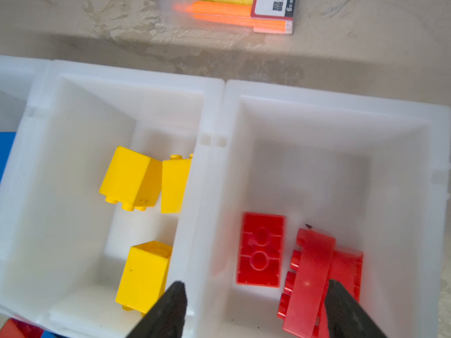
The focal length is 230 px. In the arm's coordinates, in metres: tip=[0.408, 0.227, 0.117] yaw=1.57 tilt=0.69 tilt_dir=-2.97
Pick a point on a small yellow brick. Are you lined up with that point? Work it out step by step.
Small yellow brick: pixel (131, 185)
Where the gripper would land if lowered vertically: (267, 264)
Error right in the image ≈ -0.106 m
Error up in the image ≈ 0.054 m
Image right, in the arm's axes = (cos(yaw), sin(yaw)) = (cos(1.57), sin(1.57)) = (0.001, 1.000)
Image up, in the arm's axes = (-sin(yaw), cos(yaw)) = (-1.000, 0.001)
Move = error right × image right + error up × image up = -0.106 × (0.001, 1.000) + 0.054 × (-1.000, 0.001) = (-0.054, -0.106) m
Target = tip + move = (0.408, 0.227) + (-0.054, -0.106) = (0.354, 0.121) m
Length of the move = √((-0.054)² + (-0.106)²) = 0.119 m
Lined up (within 0.02 m)? 0.119 ≥ 0.02, so no
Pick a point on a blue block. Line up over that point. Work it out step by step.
Blue block: pixel (3, 139)
Where the gripper would land if lowered vertically: (267, 264)
Error right in the image ≈ -0.236 m
Error up in the image ≈ 0.096 m
Image right, in the arm's axes = (cos(yaw), sin(yaw)) = (cos(1.57), sin(1.57)) = (0.001, 1.000)
Image up, in the arm's axes = (-sin(yaw), cos(yaw)) = (-1.000, 0.001)
Move = error right × image right + error up × image up = -0.236 × (0.001, 1.000) + 0.096 × (-1.000, 0.001) = (-0.096, -0.236) m
Target = tip + move = (0.408, 0.227) + (-0.096, -0.236) = (0.312, -0.009) m
Length of the move = √((-0.096)² + (-0.236)²) = 0.255 m
Lined up before moving (within 0.02 m)? 0.255 ≥ 0.02, so no
